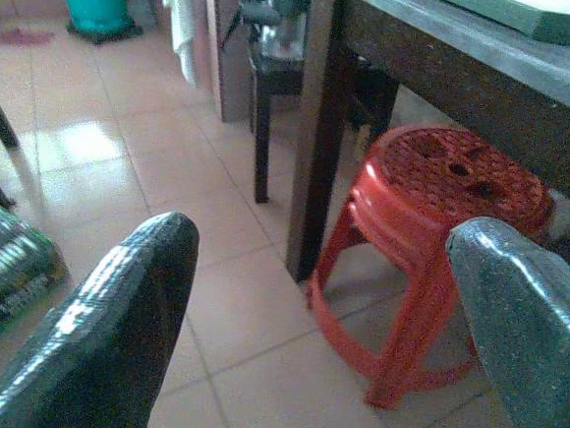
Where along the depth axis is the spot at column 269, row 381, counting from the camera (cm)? 82.5 cm
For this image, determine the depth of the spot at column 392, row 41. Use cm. 45.6 cm
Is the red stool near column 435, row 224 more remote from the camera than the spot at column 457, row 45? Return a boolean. True
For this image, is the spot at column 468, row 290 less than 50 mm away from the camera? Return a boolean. False
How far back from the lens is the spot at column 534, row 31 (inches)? 13.0 in
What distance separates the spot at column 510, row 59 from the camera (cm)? 31.4 cm
